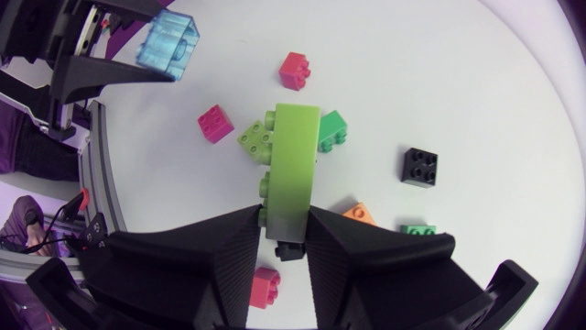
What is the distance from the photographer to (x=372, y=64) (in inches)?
8.80

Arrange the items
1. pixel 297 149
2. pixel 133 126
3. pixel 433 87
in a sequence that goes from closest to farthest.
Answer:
1. pixel 297 149
2. pixel 433 87
3. pixel 133 126

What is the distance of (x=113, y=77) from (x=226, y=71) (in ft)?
0.635

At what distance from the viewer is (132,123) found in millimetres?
290

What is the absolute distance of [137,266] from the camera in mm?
39

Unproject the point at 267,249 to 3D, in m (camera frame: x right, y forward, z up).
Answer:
(-0.017, 0.191, -0.094)

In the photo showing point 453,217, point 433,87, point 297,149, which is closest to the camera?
point 297,149

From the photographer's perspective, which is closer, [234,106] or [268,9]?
[234,106]

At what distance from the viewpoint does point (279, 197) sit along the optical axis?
0.316 ft

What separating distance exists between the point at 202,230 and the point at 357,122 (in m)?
0.188

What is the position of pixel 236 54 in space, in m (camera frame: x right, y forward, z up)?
(-0.070, 0.272, 0.144)

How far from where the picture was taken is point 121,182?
0.261 m

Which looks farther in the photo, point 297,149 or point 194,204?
point 194,204

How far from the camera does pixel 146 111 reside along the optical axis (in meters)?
0.286

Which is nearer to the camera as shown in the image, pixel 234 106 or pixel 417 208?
pixel 417 208

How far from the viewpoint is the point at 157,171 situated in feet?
0.810

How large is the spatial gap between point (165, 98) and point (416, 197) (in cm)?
36.1

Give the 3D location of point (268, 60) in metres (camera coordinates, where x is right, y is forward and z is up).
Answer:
(-0.022, 0.256, 0.125)

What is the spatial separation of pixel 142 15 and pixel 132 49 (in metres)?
0.481

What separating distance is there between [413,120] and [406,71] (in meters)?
0.068

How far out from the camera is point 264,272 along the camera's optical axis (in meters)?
0.172

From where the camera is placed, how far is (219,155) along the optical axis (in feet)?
0.757

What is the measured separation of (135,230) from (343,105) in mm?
328
